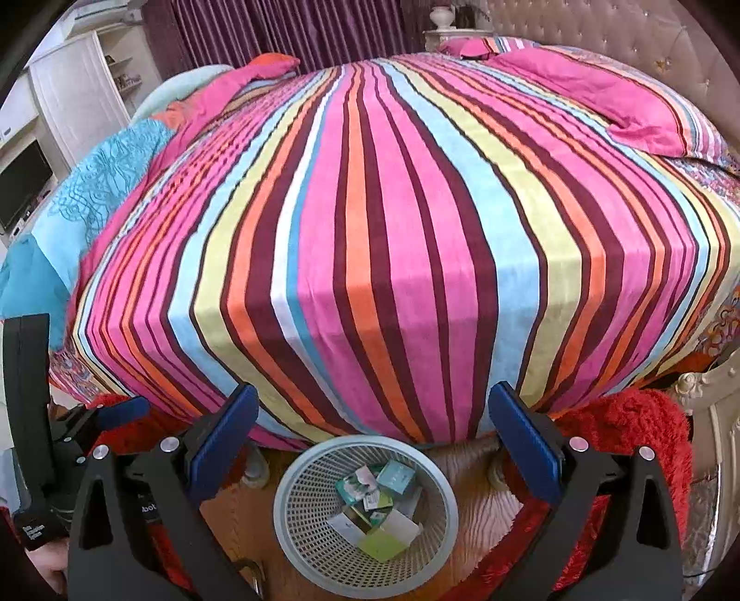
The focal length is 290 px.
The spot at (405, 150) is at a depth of 25.5 cm.
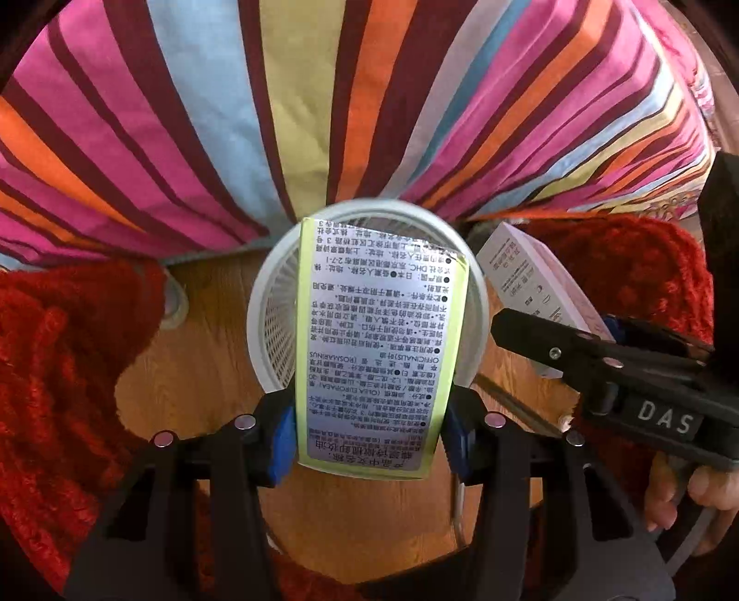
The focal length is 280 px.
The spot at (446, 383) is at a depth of 7.8 cm.
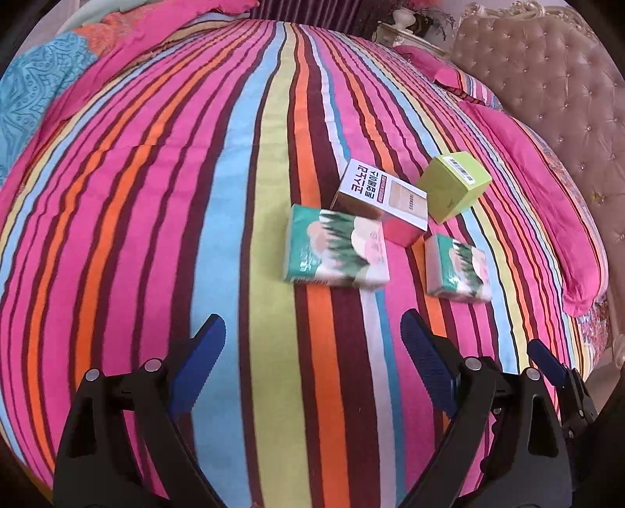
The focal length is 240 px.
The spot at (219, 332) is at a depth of 10.0 cm.
